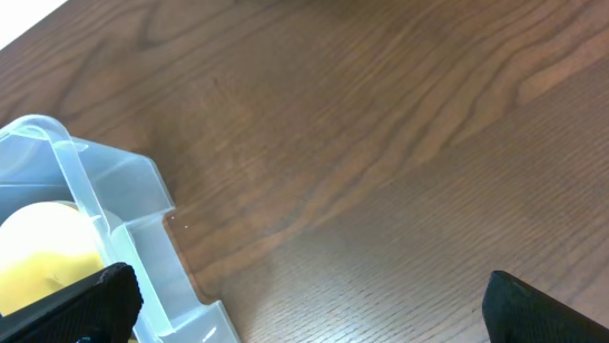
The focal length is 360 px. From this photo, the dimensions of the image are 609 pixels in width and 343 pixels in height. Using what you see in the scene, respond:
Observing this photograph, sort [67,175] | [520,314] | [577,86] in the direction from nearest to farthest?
[520,314]
[67,175]
[577,86]

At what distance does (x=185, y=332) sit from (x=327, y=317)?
13.3 cm

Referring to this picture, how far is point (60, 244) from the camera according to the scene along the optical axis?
0.32 m

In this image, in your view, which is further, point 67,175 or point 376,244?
point 376,244

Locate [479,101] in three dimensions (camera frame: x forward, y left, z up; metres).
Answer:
(0.325, -0.159, 0.063)

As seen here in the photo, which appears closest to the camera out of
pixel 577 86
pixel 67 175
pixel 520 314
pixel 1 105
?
pixel 520 314

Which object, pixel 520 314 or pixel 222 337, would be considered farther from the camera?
pixel 222 337

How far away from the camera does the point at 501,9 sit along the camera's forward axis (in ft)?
1.06

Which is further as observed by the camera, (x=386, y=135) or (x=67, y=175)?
(x=386, y=135)

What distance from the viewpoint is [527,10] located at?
32.0 centimetres

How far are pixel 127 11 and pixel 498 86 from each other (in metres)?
0.38

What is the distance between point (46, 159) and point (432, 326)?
0.36 meters

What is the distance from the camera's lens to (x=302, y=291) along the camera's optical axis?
350 mm

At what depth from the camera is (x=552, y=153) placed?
0.32m

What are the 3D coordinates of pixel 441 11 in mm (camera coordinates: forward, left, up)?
(331, -128, 149)

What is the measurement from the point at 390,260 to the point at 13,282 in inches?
13.25

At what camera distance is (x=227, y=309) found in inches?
14.22

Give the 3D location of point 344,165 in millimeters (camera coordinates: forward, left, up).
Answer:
(344, -38, 6)

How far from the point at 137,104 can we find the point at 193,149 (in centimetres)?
8.0

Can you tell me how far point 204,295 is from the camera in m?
0.36

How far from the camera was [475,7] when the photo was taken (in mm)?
327

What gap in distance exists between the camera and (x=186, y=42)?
0.37 meters

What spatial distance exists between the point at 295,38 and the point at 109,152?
20.3 cm
